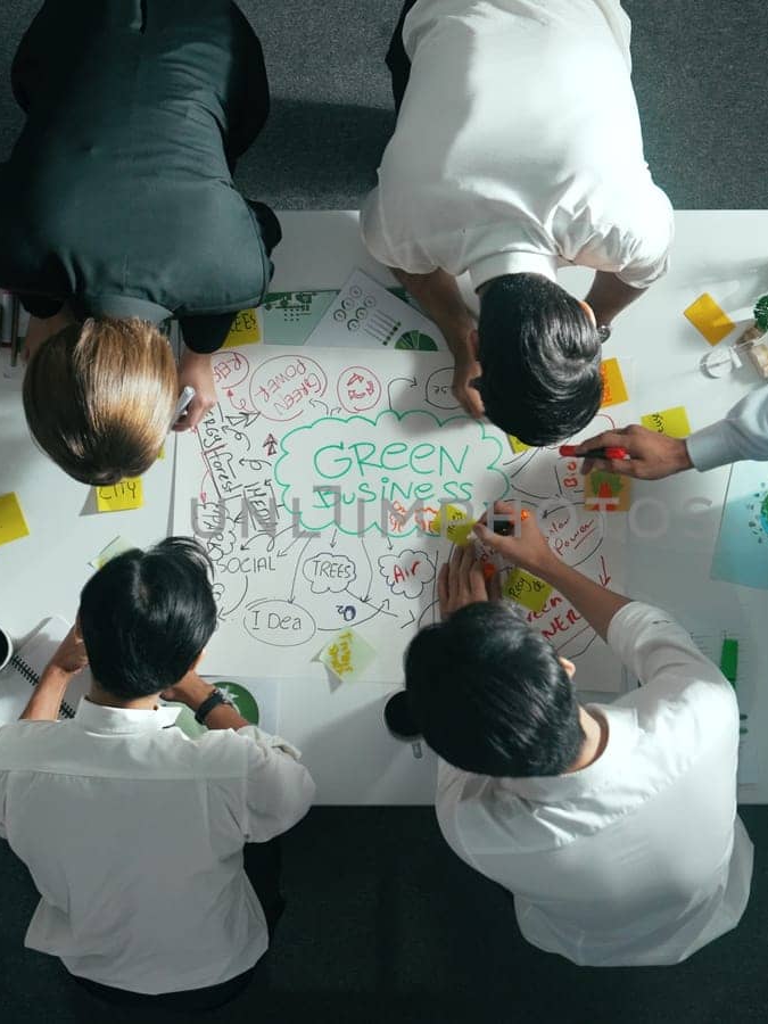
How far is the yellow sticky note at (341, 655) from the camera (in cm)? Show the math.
Opposite edges: (329, 673), (363, 638)
True span ≈ 8.5 cm
Span in pixels = sqrt((363 - 329)^2 + (673 - 638)^2) = 49 px
Focal length ≈ 1010 px
Depth = focal length * true span / span in pixels = 1010 * 8.5 / 49 = 175.2 cm
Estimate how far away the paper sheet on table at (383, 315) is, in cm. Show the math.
Opposite edges: (306, 340), (444, 346)
True span ≈ 24.4 cm
Span in pixels = sqrt((444 - 306)^2 + (346 - 340)^2) = 138 px
Depth = focal length * true span / span in pixels = 1010 * 24.4 / 138 = 178.6 cm
